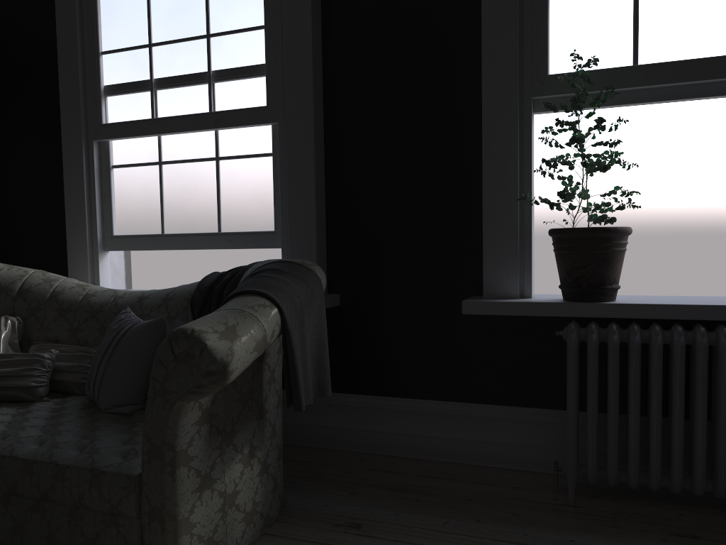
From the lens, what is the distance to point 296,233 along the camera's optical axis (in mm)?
3570

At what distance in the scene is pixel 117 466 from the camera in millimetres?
2230

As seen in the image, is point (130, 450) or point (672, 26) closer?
point (130, 450)

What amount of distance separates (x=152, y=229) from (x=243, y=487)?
218 cm

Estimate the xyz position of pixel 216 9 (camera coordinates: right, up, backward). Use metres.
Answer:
(-0.87, 1.63, -3.72)

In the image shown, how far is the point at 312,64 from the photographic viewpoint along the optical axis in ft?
11.4

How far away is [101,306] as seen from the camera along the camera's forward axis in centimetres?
348

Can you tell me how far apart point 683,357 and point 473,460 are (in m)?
1.22

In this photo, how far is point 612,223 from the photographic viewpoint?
280 centimetres

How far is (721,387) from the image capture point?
263cm

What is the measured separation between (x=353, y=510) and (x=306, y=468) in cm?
60

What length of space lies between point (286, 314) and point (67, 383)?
159 cm

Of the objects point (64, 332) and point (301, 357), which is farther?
point (64, 332)

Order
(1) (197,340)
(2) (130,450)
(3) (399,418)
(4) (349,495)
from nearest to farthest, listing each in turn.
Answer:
(1) (197,340) → (2) (130,450) → (4) (349,495) → (3) (399,418)

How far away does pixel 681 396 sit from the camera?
2683 millimetres

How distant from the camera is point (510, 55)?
3078 millimetres

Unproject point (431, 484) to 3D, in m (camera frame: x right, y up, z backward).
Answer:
(0.34, -0.99, -3.13)

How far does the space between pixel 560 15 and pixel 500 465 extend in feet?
7.50

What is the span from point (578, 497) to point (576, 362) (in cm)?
65

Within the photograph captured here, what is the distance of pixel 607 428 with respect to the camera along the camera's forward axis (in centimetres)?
283

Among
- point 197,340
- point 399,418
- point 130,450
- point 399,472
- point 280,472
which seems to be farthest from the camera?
point 399,418

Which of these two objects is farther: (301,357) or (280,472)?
(280,472)

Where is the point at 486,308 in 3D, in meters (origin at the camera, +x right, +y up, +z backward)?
(0.60, -0.11, -3.05)
